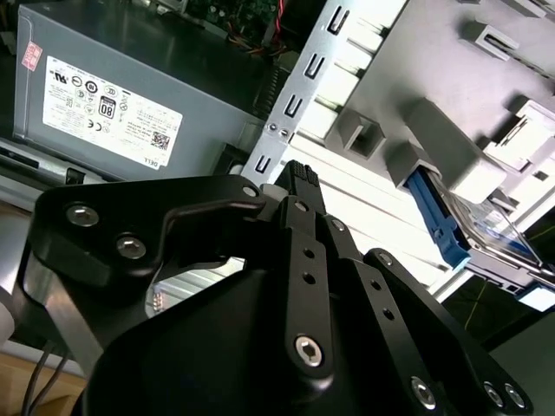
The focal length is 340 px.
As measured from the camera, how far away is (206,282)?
0.491 meters

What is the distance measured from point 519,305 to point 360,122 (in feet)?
5.798

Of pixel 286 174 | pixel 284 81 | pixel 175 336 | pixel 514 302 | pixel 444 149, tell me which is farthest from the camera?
pixel 514 302

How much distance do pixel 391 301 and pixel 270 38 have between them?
0.141 m

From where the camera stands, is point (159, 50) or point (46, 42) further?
point (159, 50)

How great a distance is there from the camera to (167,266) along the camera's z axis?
9.4cm

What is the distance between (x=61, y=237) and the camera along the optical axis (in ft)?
0.219

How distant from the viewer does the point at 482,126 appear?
0.343 metres

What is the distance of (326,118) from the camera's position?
1.167ft

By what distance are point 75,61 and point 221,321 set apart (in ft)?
0.596

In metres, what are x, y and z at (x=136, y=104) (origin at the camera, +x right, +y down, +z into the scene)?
(-0.080, -0.059, 0.196)

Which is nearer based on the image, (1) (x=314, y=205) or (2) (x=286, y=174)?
(1) (x=314, y=205)

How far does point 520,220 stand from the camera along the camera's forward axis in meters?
0.411

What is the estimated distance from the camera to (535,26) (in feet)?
0.956

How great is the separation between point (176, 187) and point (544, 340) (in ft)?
6.636

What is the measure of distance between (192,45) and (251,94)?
68mm

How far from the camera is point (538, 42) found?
0.976 ft

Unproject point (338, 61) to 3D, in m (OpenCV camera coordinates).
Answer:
(0.059, -0.138, 0.326)

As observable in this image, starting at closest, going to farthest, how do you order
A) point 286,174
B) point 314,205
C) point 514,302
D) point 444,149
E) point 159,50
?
1. point 314,205
2. point 286,174
3. point 159,50
4. point 444,149
5. point 514,302

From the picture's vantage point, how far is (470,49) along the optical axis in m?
0.308

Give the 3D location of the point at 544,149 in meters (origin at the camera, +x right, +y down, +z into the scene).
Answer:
(0.275, -0.059, 0.349)

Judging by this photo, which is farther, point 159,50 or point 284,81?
point 284,81
